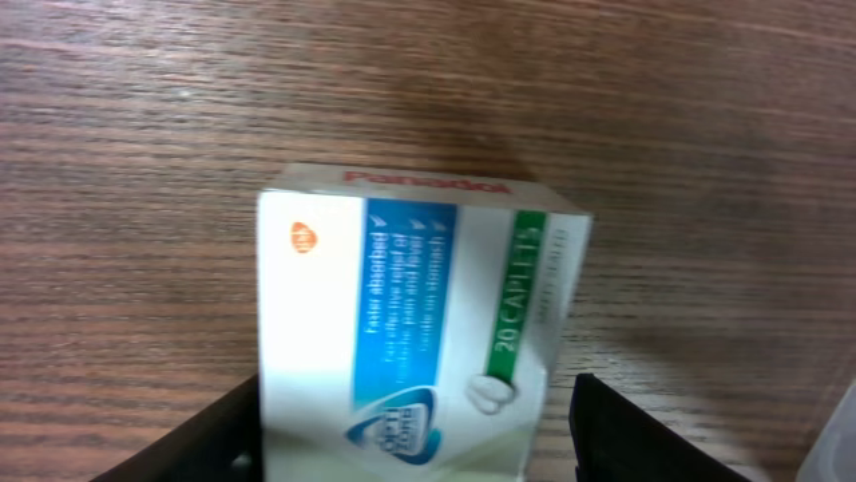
The vertical component of the box at (x=416, y=308)'s offset from the gripper axis, in the wrist image, is 32 mm up.
